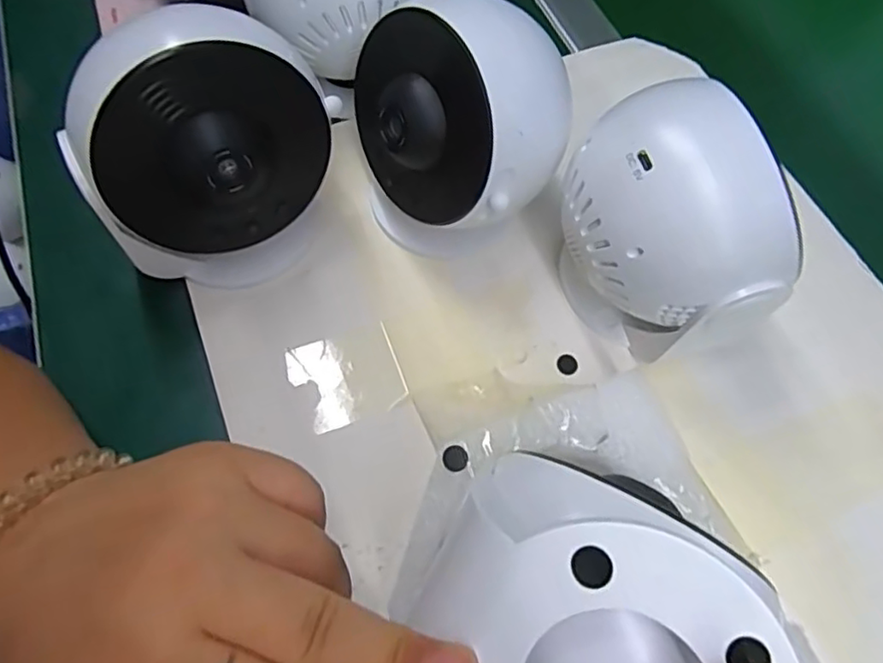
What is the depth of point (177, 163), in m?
0.248
